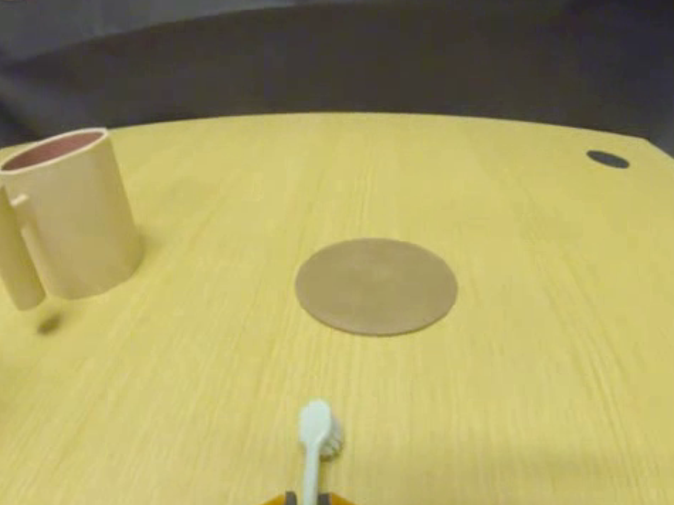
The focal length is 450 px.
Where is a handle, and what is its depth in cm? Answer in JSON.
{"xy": [9, 247], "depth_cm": 19.7}
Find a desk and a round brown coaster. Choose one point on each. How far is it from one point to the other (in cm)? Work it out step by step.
Desk: pixel (608, 379), depth: about 19.5 cm
Round brown coaster: pixel (376, 285), depth: about 27.1 cm
Difference across the image: about 12.6 cm
Depth difference = 27.1 - 19.5 = 7.6 cm
Total distance = sqrt(difference across the image^2 + depth difference^2) = sqrt(12.6^2 + 7.6^2) = 14.7 cm
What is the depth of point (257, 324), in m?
0.248
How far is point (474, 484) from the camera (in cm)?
15.9
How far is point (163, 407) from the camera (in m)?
0.203
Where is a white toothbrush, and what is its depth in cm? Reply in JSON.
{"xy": [314, 450], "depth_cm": 16.5}
